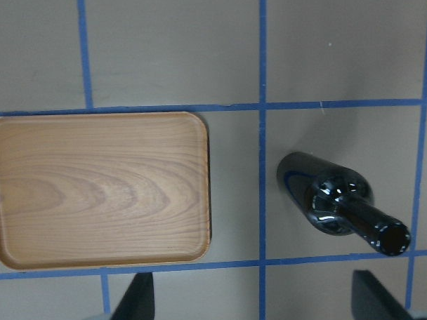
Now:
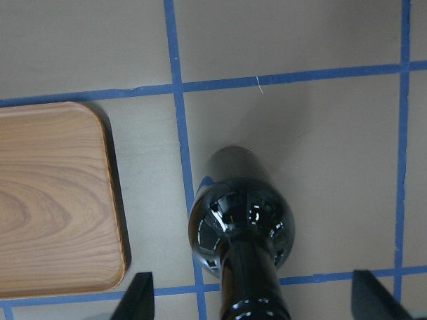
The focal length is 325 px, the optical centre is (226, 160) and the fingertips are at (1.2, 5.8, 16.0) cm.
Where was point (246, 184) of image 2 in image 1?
[341, 170]
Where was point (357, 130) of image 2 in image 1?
[388, 145]
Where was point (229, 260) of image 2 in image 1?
[351, 211]
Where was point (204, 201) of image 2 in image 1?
[313, 184]
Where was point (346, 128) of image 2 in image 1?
[381, 143]
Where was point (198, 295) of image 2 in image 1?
[260, 267]
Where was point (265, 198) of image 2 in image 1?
[355, 178]
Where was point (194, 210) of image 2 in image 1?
[308, 190]
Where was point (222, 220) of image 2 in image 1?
[330, 193]
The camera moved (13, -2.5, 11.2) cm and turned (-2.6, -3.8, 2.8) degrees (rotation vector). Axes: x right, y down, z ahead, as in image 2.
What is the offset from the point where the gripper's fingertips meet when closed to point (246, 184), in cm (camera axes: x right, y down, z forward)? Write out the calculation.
Same point in image 1: (341, 170)
Lens distortion: small
Corrected for the turn = (341, 170) rotated by (2.6, 3.8, -2.8) degrees = (366, 149)
Disparity in x = 366 - 246 = 120 px
Pixels from centre = 366 - 226 = 140 px
Depth = (focal length * move right - pixels from centre * move ahead) / disparity = (325 * 13 - 140 * 11.2) / 120 = (4225 - 1568) / 120 = 2657 / 120 = 22.1 cm
Right of the camera = (x - centre x) * depth / focal length = (246 - 226) * 22.1 / 325 = 1.4 cm
Down from the camera = (y - centre y) * depth / focal length = (184 - 160) * 22.1 / 325 = 1.6 cm
Offset = (right, down, depth) - fingertips = (1.4, 1.6, 22.1) - (1.2, 5.8, 16.0) = (0.2, -4.2, 6.1) cm
If I closed now, would that point be between the fingertips? no
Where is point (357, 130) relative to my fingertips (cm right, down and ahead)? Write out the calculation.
Same point in image 1: (388, 145)
Lens distortion: small
Corrected for the turn = (388, 145) rotated by (2.6, 3.8, -2.8) degrees = (415, 121)
Disparity in x = 415 - 357 = 58 px
Pixels from centre = 415 - 226 = 189 px
Depth = (focal length * move right - pixels from centre * move ahead) / disparity = (325 * 13 - 189 * 11.2) / 58 = (4225 - 2116.8) / 58 = 2108.2 / 58 = 36.3 cm
Right of the camera = (x - centre x) * depth / focal length = (357 - 226) * 36.3 / 325 = 14.6 cm
Down from the camera = (y - centre y) * depth / focal length = (130 - 160) * 36.3 / 325 = -3.4 cm
Offset = (right, down, depth) - fingertips = (14.6, -3.4, 36.3) - (1.2, 5.8, 16.0) = (13.4, -9.2, 20.3) cm
If I closed now, would that point be between the fingertips? no
